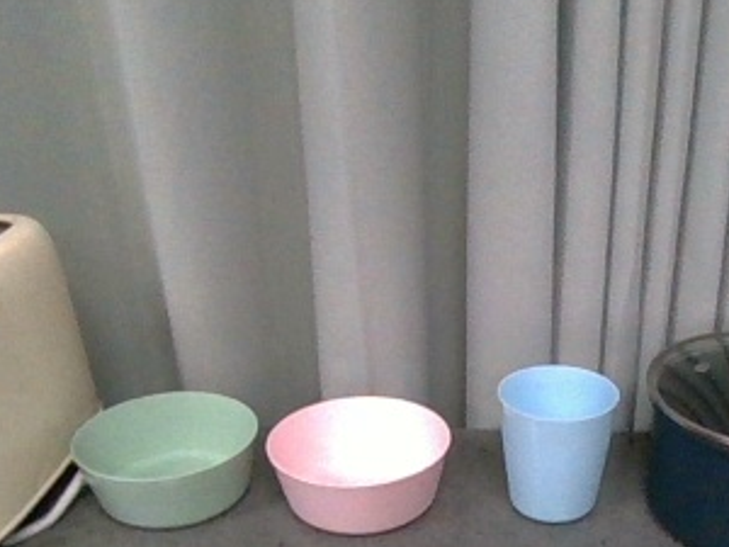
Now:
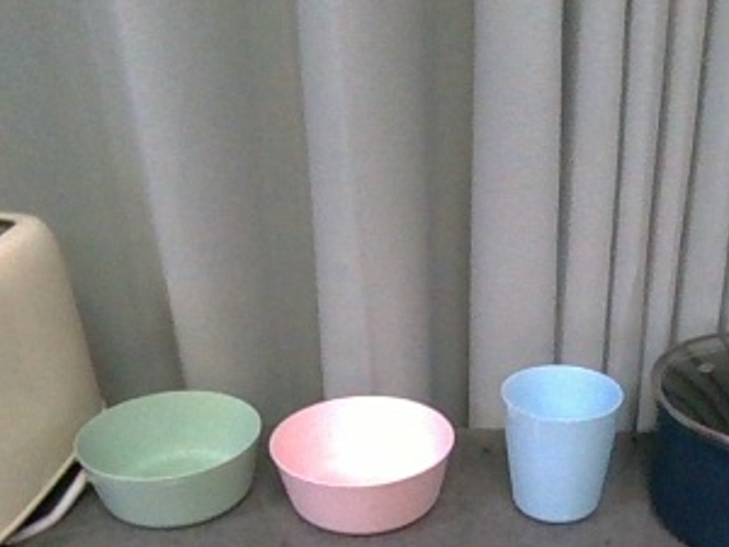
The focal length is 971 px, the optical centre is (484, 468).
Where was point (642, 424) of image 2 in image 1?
[638, 424]
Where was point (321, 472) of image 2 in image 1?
[318, 473]
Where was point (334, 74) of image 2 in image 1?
[329, 74]
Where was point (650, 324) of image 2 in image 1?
[646, 324]
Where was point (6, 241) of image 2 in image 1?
[2, 243]
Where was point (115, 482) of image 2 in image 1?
[111, 483]
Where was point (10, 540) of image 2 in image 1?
[7, 542]
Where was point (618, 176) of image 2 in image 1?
[614, 176]
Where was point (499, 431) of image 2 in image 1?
[495, 432]
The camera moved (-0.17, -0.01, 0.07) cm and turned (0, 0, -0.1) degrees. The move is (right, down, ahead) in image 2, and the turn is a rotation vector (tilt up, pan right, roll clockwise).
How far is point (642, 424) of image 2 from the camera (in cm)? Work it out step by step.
Same point in image 1: (638, 424)
Lens distortion: small
Without the rotation = (638, 424) rotated by (0, 0, 0.1) degrees = (638, 424)
Parallax in x = 638 − 642 = -4 px, too small to triangulate
Depth ≈ 71.1 cm
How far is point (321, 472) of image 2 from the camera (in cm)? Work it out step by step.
Same point in image 1: (318, 473)
Lens distortion: small
Without the rotation = (318, 473) rotated by (0, 0, 0.1) degrees = (318, 473)
Parallax in x = 318 − 321 = -3 px, too small to triangulate
Depth ≈ 65.3 cm
